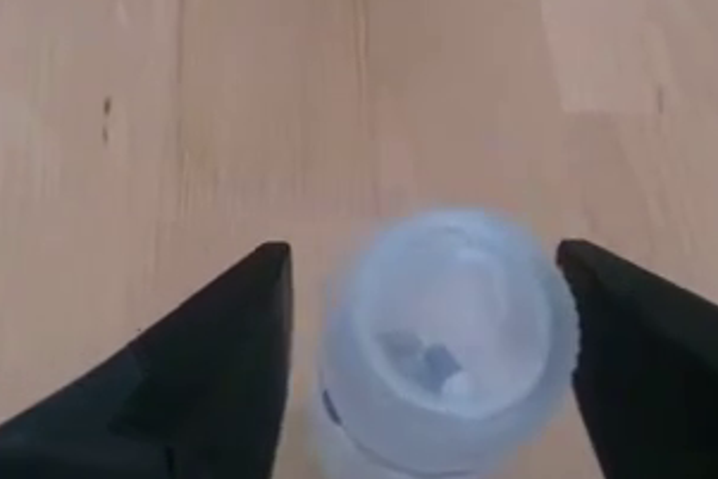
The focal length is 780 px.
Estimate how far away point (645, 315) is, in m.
0.08
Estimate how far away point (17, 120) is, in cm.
17.3
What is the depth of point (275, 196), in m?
0.17
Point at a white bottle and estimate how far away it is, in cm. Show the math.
Position in the image: (447, 363)
Opposite edges: (322, 342), (569, 384)
Size in the image = √((569 - 322)² + (384 - 342)²) = 251 px
True size ≈ 3.2 cm
Depth = focal length × true size / size in the image = 780 × 3.2 / 251 = 9.9 cm
